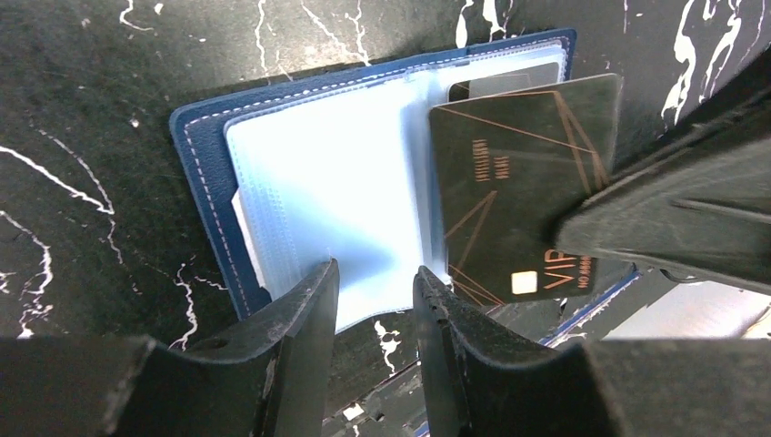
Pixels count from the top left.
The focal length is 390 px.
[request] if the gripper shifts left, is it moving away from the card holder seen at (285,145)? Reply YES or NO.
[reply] NO
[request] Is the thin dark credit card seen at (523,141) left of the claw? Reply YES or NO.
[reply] NO
